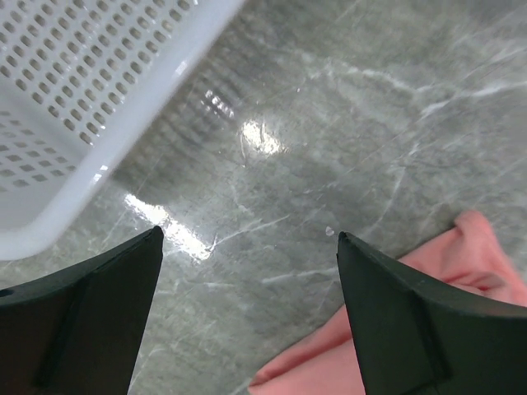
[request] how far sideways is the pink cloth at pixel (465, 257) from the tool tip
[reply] Right: 0.148 meters
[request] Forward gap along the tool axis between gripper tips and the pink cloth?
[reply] About 0.032 meters
